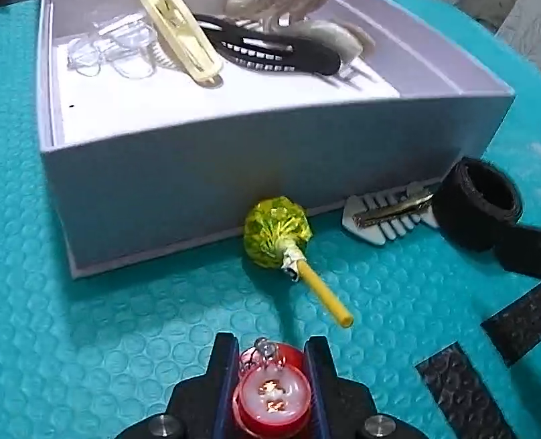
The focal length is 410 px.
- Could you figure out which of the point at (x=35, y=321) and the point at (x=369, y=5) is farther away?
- the point at (x=369, y=5)
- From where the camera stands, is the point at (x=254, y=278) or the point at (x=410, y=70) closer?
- the point at (x=254, y=278)
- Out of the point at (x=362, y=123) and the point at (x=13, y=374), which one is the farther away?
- the point at (x=362, y=123)
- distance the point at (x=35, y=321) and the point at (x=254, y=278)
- 3.2 inches
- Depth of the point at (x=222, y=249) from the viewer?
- 6.2 inches
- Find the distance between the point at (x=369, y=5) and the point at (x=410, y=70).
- 2.5 inches
